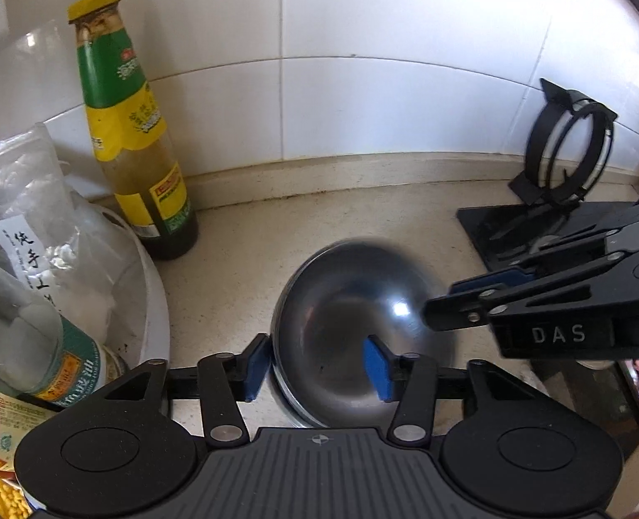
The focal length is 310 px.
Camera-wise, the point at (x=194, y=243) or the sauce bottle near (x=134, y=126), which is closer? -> Should be the sauce bottle near (x=134, y=126).
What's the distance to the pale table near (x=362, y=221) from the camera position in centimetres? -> The pale table near (x=362, y=221) sits about 34.4 cm away.
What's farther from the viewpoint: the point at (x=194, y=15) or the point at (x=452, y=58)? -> That would be the point at (x=452, y=58).
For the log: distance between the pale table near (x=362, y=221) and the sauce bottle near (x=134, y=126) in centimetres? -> It's about 25.1 cm.
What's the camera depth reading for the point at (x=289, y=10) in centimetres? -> 19.9 cm.
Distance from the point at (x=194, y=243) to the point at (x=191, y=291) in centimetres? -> roughly 5.9 cm
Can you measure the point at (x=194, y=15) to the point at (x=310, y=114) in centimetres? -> Around 15.6 cm.
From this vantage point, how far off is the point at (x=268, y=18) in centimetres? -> Around 20.1 cm.
